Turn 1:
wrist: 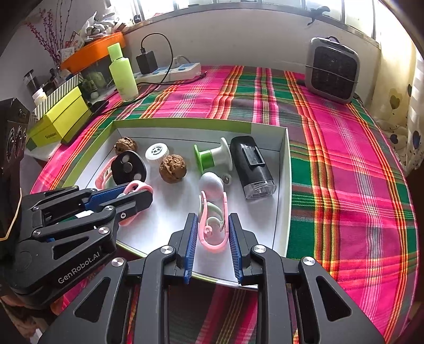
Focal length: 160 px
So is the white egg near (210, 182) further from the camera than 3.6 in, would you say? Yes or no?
yes
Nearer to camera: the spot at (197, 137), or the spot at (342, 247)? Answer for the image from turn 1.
Going with the spot at (342, 247).
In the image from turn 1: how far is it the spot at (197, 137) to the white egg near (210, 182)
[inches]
It comes to 3.1 in.
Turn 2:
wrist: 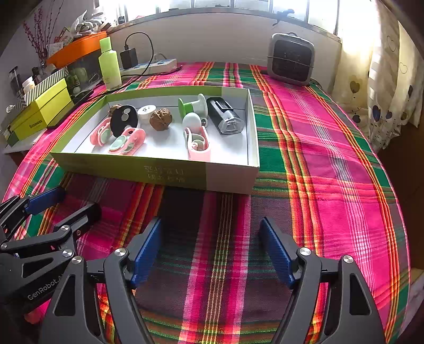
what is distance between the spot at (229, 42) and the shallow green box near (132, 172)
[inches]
Just about 23.0 in.
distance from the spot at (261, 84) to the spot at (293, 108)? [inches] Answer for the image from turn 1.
Close to 4.2 in.
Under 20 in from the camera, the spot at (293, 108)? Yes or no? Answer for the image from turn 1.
yes
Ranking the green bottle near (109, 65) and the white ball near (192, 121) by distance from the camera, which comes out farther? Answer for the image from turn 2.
The more distant is the green bottle.
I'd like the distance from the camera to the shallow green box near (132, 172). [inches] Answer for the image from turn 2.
Close to 5.1 in.
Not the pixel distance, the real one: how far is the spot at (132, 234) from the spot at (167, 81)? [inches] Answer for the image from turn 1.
It's about 15.0 in.
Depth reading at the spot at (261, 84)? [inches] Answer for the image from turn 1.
Depth: 11.5 in.
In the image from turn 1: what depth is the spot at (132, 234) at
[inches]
About 5.4 in.
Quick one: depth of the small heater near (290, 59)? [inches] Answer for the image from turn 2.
10.9 in from the camera.
